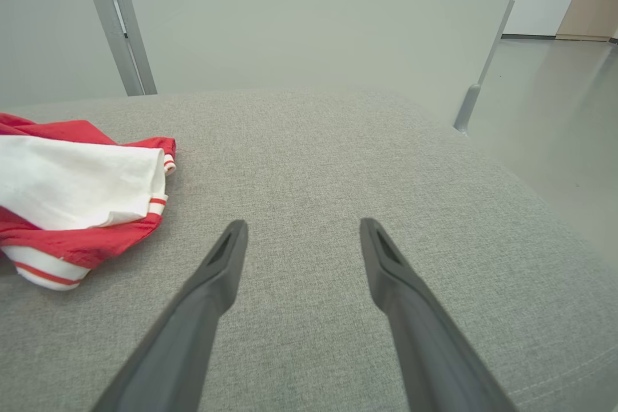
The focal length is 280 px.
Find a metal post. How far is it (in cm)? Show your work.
Position in the image: (125, 46)
Endpoints: (111, 50), (142, 42)
Size in pixels = √((142 − 111)² + (50 − 42)²) = 32 px
Actual size ≈ 7.7 cm
Depth = focal length × actual size ÷ size in pixels = 280 × 7.7 ÷ 32 = 67.4 cm
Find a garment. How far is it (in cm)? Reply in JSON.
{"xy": [41, 172], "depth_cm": 18.0}
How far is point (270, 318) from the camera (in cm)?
17.4
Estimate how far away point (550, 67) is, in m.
2.317
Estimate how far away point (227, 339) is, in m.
0.166
